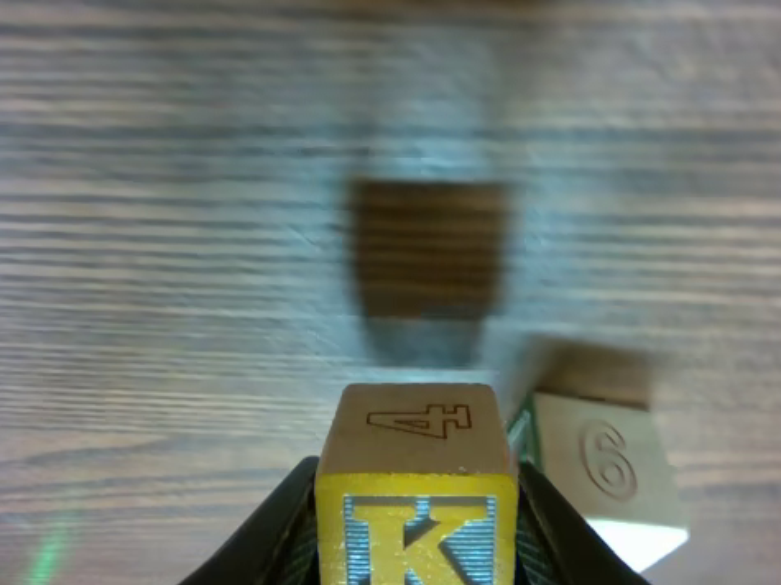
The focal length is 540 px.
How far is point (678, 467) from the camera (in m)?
0.146
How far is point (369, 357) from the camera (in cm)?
11.8
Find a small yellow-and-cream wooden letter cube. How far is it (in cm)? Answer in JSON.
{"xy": [415, 482], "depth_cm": 7.6}
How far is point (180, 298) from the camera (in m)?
0.107
